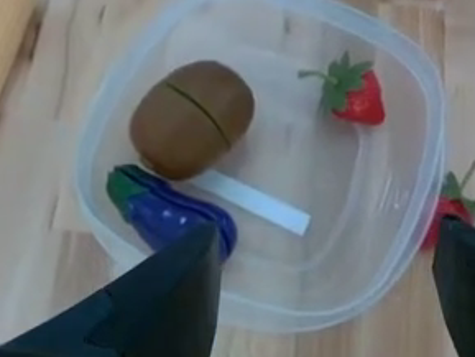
If this photo were flipped vertically, which side of the brown fruit at (191, 119) would the tupperware at (326, 185) appear on, right or left? Answer in JSON.
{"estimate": "right"}

To keep a tool well away from the tupperware at (326, 185), on which side of the brown fruit at (191, 119) should it wait, right or left in the image? Answer in JSON.
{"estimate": "left"}

If you slide a card upward over the picture from the bottom, which of the brown fruit at (191, 119) or the tupperware at (326, 185) disappears later? Answer in JSON.
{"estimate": "the brown fruit"}

